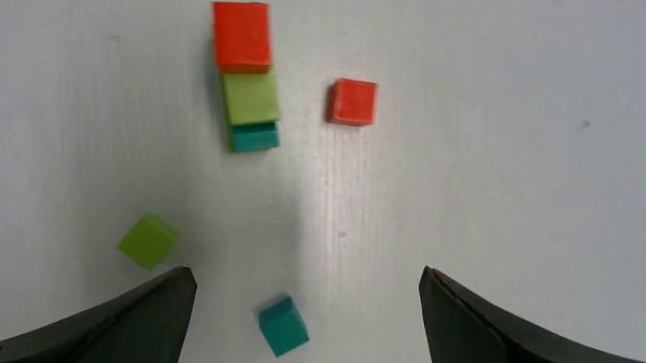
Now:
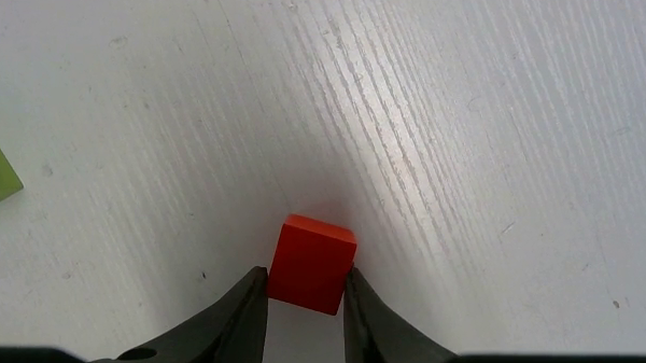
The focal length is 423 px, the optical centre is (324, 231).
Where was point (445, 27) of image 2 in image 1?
[498, 161]
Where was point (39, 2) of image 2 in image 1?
[323, 63]
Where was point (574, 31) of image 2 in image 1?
[546, 186]
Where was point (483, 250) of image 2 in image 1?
[475, 269]
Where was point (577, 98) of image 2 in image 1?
[538, 216]
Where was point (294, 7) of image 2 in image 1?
[440, 123]
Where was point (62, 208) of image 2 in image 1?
[284, 169]
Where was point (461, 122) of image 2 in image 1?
[489, 206]
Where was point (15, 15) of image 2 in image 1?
[308, 64]
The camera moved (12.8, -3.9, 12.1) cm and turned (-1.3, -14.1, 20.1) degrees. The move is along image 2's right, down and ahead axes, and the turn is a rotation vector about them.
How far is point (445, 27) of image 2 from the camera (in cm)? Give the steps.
Same point in image 1: (498, 161)
Lens distortion: small
With the camera's turn undone = (498, 161) rotated by (1.3, 14.1, -20.1) degrees = (591, 57)
Disparity in x = 591 − 445 = 146 px
Pixels from centre = 591 − 324 = 267 px
Depth = (focal length × move right − pixels from centre × move ahead) / disparity = (423 × 12.8 − 267 × 12.1) / 146 = (5414.4 − 3230.7) / 146 = 2183.7 / 146 = 15.0 cm
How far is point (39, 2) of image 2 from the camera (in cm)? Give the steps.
Same point in image 1: (323, 63)
Lens distortion: small
With the camera's turn undone = (323, 63) rotated by (1.3, 14.1, -20.1) degrees = (366, 42)
Disparity in x = 366 − 39 = 327 px
Pixels from centre = 366 − 324 = 42 px
Depth = (focal length × move right − pixels from centre × move ahead) / disparity = (423 × 12.8 − 42 × 12.1) / 327 = (5414.4 − 508.2) / 327 = 4906.2 / 327 = 15.0 cm
